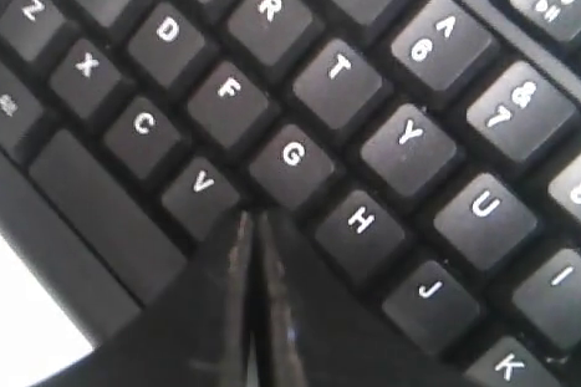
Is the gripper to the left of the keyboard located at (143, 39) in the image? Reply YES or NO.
NO

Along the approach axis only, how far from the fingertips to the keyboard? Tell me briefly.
Approx. 3.4 cm.

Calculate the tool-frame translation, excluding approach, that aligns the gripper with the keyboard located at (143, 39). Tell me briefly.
You'd move 2.4 cm to the left and 4.2 cm up.

